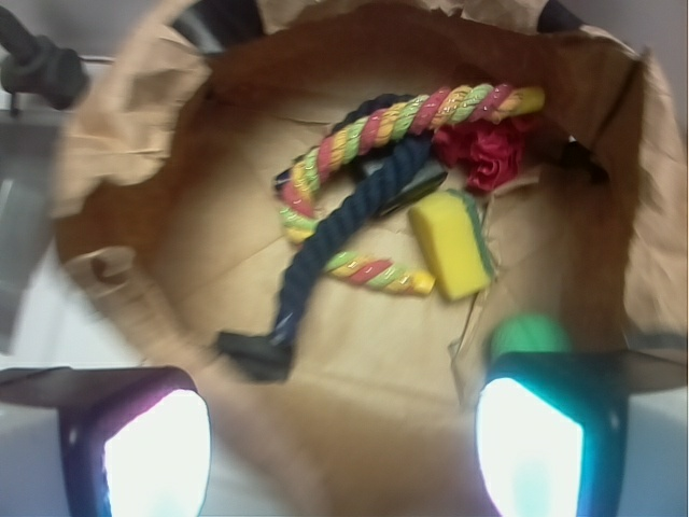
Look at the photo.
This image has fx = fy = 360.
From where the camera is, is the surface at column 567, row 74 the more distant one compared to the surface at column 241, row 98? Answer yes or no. no
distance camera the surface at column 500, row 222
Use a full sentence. Along the camera's viewing axis, the surface at column 500, row 222 is 21.5 centimetres out.
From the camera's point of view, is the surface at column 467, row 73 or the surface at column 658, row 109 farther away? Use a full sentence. Between the surface at column 658, row 109 and the surface at column 467, row 73, the more distant from the lens is the surface at column 467, row 73.
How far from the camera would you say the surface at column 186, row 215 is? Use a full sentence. The camera depth at the surface at column 186, row 215 is 22.2 centimetres.
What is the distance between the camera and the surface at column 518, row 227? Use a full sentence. The surface at column 518, row 227 sits 21.4 centimetres from the camera.
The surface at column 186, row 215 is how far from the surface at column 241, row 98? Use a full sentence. A straight line from the surface at column 241, row 98 to the surface at column 186, row 215 would be 8.7 centimetres long.
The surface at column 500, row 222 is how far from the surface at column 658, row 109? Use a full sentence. In the real scene, the surface at column 658, row 109 and the surface at column 500, row 222 are separated by 10.5 centimetres, point to point.
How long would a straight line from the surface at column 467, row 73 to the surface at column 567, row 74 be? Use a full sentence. The segment joining the surface at column 467, row 73 and the surface at column 567, row 74 has a length of 5.7 centimetres.
